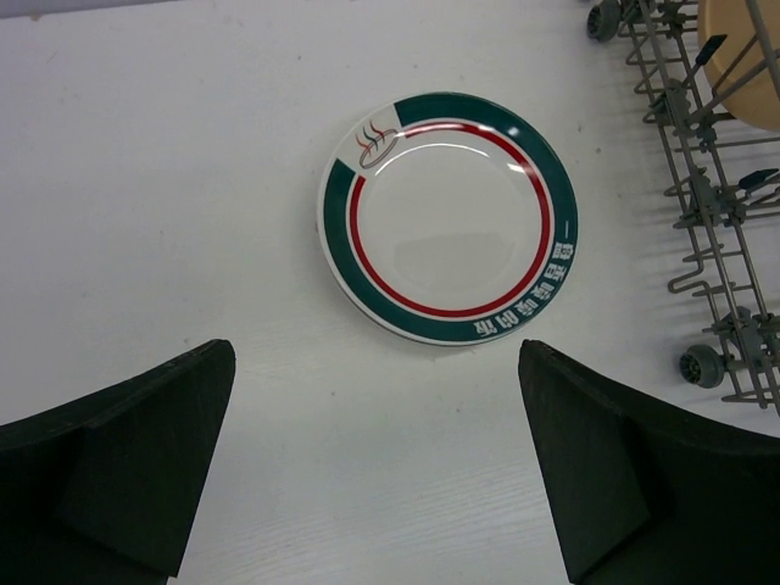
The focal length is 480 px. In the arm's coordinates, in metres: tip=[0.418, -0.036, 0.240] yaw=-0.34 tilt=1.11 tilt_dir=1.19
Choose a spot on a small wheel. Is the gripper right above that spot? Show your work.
Small wheel: at (702, 368)
Going straight down, the gripper lands at: (360, 384)
Gap right in the picture ~ 0.267 m
Gap up in the picture ~ 0.011 m
Picture right, in the arm's axes = (cos(yaw), sin(yaw)) = (cos(-0.34), sin(-0.34)) = (0.943, -0.333)
Picture up, in the arm's axes = (-sin(yaw), cos(yaw)) = (0.333, 0.943)
Move = gap right * picture right + gap up * picture up = 0.267 * (0.943, -0.333) + 0.011 * (0.333, 0.943) = (0.255, -0.079) m
Target = tip + move = (0.418, -0.036) + (0.255, -0.079) = (0.673, -0.115) m
Length of the move = sqrt(0.255**2 + (-0.079)**2) = 0.267 m
Lined up (within 0.02 m)? 0.267 >= 0.02, so no
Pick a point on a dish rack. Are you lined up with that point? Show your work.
Dish rack: at (705, 189)
Going straight down, the gripper lands at: (360, 384)
Gap right in the picture ~ 0.251 m
Gap up in the picture ~ 0.138 m
Picture right, in the arm's axes = (cos(yaw), sin(yaw)) = (cos(-0.34), sin(-0.34)) = (0.943, -0.333)
Picture up, in the arm's axes = (-sin(yaw), cos(yaw)) = (0.333, 0.943)
Move = gap right * picture right + gap up * picture up = 0.251 * (0.943, -0.333) + 0.138 * (0.333, 0.943) = (0.283, 0.047) m
Target = tip + move = (0.418, -0.036) + (0.283, 0.047) = (0.701, 0.011) m
Length of the move = sqrt(0.283**2 + 0.047**2) = 0.287 m
Lined up (within 0.02 m)? 0.287 >= 0.02, so no
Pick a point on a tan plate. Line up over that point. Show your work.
Tan plate: at (753, 104)
Going straight down, the gripper lands at: (360, 384)
Gap right in the picture ~ 0.293 m
Gap up in the picture ~ 0.204 m
Picture right, in the arm's axes = (cos(yaw), sin(yaw)) = (cos(-0.34), sin(-0.34)) = (0.943, -0.333)
Picture up, in the arm's axes = (-sin(yaw), cos(yaw)) = (0.333, 0.943)
Move = gap right * picture right + gap up * picture up = 0.293 * (0.943, -0.333) + 0.204 * (0.333, 0.943) = (0.344, 0.095) m
Target = tip + move = (0.418, -0.036) + (0.344, 0.095) = (0.762, 0.059) m
Length of the move = sqrt(0.344**2 + 0.095**2) = 0.357 m
Lined up to begin with (within 0.02 m)? 0.357 >= 0.02, so no
